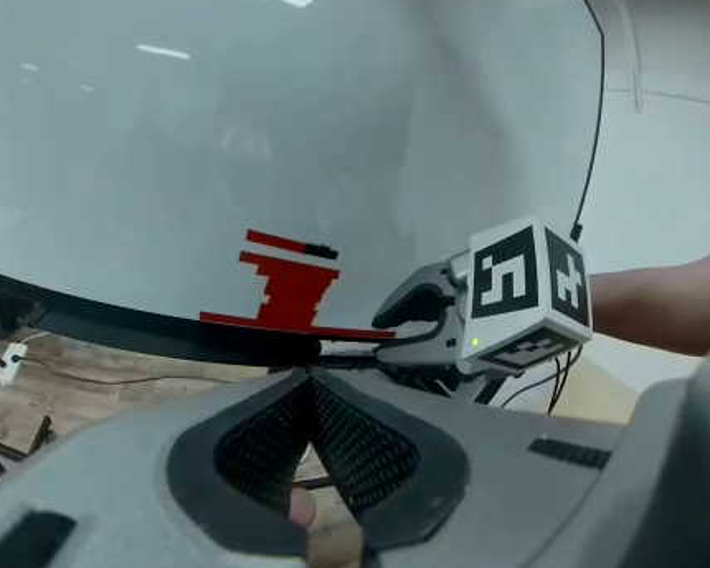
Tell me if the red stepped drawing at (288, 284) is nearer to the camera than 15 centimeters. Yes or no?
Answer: No.
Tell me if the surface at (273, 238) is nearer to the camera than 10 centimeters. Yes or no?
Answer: No.
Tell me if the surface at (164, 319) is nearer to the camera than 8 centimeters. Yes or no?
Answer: No.
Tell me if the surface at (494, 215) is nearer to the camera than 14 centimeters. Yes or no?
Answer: No.
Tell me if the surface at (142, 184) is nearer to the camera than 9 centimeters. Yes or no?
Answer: No.
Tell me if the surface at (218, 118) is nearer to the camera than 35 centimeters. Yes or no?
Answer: Yes.
